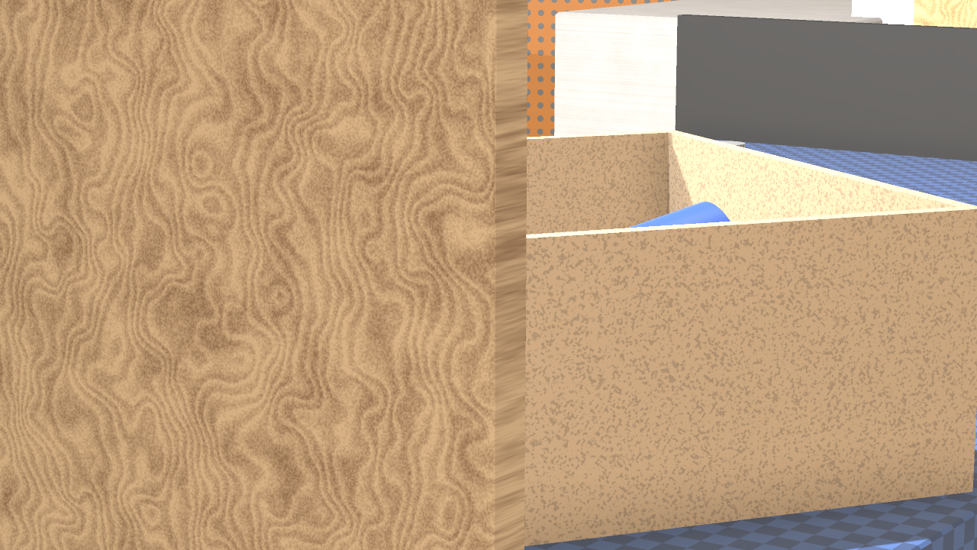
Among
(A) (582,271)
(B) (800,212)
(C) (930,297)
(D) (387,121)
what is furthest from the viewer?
(B) (800,212)

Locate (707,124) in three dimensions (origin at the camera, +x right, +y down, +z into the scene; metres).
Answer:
(0.299, -0.204, 2.919)

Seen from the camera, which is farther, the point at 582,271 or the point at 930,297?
the point at 930,297

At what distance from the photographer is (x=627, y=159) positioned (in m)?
1.583

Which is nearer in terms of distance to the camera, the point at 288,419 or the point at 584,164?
the point at 288,419

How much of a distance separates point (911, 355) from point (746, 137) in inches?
65.65

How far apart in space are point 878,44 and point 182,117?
6.615 feet

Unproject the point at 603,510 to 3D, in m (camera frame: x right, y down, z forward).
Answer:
(0.063, 0.130, 1.182)

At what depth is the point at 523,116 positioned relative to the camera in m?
0.783

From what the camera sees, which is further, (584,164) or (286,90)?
(584,164)

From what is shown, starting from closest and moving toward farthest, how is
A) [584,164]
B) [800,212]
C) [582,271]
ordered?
[582,271]
[800,212]
[584,164]

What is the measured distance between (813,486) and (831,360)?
7.4 cm

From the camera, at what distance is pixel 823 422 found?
48.23 inches

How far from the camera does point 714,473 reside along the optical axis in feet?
3.951

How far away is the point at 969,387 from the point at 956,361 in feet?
0.064

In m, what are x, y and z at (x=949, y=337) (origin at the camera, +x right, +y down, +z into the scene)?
(0.268, 0.036, 1.247)

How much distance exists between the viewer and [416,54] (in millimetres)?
785

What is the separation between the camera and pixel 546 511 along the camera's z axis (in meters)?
1.169

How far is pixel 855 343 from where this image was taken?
4.015 feet

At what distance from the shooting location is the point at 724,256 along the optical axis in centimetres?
118.2

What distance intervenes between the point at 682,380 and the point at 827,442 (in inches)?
4.09

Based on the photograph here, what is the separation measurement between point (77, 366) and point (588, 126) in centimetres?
247.0

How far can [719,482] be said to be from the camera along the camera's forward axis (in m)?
1.206
